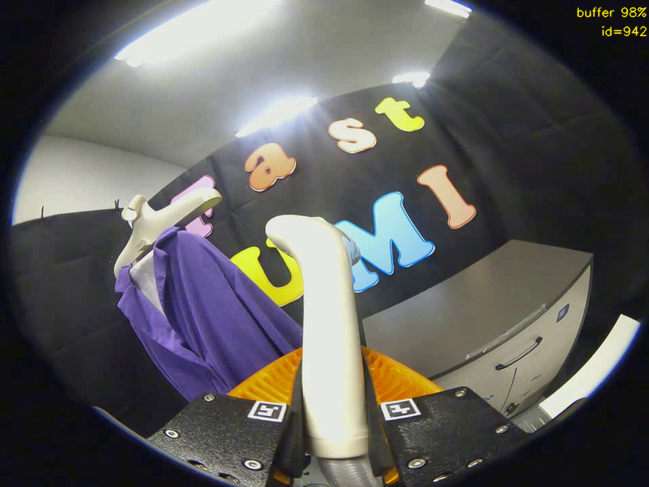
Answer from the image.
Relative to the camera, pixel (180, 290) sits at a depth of 31.3 centimeters.
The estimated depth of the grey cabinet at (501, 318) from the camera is 27.8 centimeters.
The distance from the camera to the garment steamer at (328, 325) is 10.7 centimeters.
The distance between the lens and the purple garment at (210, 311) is 31.1 centimeters.
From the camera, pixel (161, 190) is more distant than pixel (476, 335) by 65.7 centimeters.
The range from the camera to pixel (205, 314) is 30.9 centimeters.
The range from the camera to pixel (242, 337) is 31.1 centimeters.
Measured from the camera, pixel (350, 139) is 87.0 centimeters away.
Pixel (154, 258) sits 28.8 centimeters from the camera.
